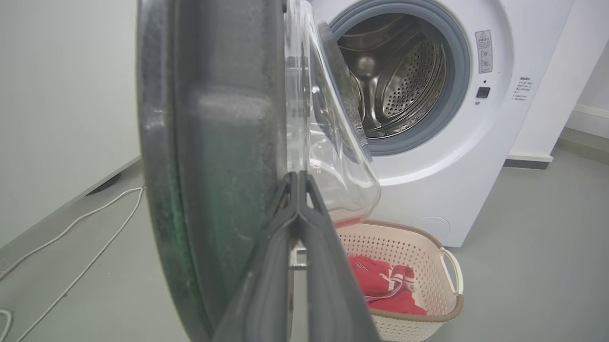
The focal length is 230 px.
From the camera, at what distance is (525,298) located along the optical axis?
58.3cm

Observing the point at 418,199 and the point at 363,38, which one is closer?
the point at 418,199

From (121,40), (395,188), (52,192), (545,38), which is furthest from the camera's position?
(121,40)

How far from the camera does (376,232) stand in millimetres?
634

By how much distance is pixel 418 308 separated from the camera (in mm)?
525

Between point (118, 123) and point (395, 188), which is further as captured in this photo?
point (118, 123)

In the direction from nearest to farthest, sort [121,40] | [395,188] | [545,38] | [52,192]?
[545,38]
[395,188]
[52,192]
[121,40]

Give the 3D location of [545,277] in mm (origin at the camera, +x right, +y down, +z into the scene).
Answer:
(700, 325, 631)

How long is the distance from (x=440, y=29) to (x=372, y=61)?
1.339ft

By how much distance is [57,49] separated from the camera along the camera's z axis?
70.4 centimetres

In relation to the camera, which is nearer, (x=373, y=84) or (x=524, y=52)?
(x=524, y=52)

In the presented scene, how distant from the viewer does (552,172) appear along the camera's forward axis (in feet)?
3.590

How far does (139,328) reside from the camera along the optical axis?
53.4 centimetres

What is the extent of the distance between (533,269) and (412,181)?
48.6 cm

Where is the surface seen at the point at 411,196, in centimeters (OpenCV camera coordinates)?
(29.2, 8.7, 62.5)

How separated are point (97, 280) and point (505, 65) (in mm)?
1142

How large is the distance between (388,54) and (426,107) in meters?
0.361

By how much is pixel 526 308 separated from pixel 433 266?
284 millimetres

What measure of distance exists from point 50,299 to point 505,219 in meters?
1.453

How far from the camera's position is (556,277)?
626 millimetres

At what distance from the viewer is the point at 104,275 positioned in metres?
0.658

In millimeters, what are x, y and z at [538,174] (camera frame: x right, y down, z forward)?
(1143, 48, 1082)

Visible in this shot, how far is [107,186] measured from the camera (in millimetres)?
1040
